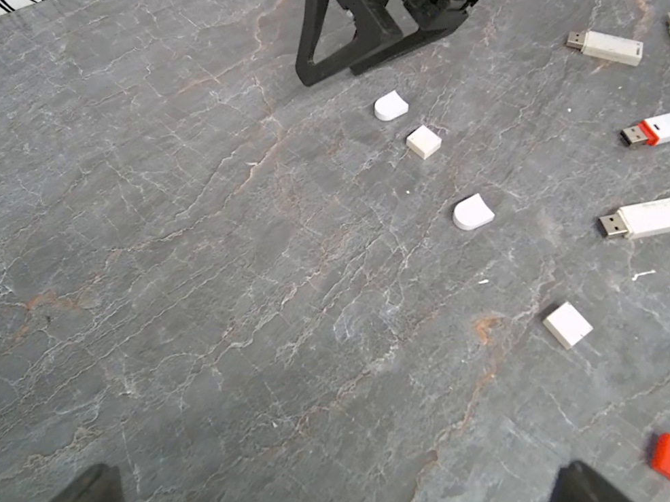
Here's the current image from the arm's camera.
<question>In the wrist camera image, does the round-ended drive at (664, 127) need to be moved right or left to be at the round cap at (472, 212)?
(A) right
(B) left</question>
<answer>B</answer>
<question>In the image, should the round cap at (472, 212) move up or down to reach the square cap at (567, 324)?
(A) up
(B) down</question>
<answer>B</answer>
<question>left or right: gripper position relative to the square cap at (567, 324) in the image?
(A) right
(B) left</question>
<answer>B</answer>
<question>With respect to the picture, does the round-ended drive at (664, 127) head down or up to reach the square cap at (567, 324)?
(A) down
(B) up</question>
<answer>A</answer>
